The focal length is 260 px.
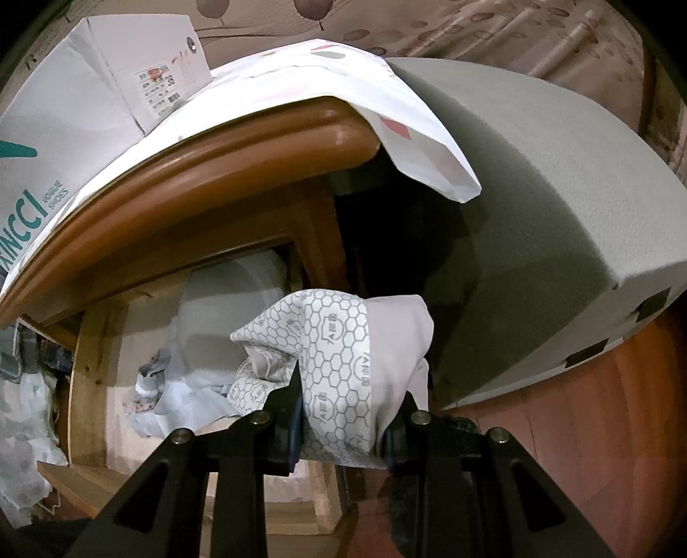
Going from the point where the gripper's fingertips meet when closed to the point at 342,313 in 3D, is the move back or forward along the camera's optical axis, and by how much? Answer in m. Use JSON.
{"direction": "back", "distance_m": 0.035}

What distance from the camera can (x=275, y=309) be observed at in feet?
0.364

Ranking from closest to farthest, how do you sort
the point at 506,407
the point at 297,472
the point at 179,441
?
the point at 179,441
the point at 297,472
the point at 506,407

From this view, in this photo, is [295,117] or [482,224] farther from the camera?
[482,224]

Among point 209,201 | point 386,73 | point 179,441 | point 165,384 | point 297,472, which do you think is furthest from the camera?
point 165,384

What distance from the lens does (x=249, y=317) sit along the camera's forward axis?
0.226 m

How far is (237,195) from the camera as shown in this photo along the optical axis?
0.087 metres

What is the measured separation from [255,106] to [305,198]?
0.061 metres

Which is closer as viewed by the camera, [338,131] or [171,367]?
[338,131]

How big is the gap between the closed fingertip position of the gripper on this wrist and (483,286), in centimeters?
11.7

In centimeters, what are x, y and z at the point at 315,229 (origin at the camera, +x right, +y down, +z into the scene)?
(-1.4, -3.9, 15.1)

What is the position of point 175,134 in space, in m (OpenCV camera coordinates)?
(-0.066, -0.066, 0.077)

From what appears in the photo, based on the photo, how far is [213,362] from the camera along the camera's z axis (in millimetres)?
223

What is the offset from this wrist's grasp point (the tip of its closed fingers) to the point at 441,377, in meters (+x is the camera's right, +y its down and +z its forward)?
(0.129, 0.068, 0.180)

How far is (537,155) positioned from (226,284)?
0.824 feet

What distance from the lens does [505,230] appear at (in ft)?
0.414

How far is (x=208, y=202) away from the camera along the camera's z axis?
0.086m

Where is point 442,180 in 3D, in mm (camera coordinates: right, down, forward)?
(47, -53, 106)

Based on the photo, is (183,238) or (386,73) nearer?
(183,238)

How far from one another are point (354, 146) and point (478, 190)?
0.219ft

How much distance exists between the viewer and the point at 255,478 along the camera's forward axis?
53mm

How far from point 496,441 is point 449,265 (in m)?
0.191

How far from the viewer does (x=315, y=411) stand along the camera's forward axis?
0.086 metres

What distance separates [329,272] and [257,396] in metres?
0.102

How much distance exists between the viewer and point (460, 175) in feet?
0.334

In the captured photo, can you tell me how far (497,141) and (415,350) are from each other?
120 millimetres

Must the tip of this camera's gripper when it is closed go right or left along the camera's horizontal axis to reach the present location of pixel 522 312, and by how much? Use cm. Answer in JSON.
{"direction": "right", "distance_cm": 10.3}
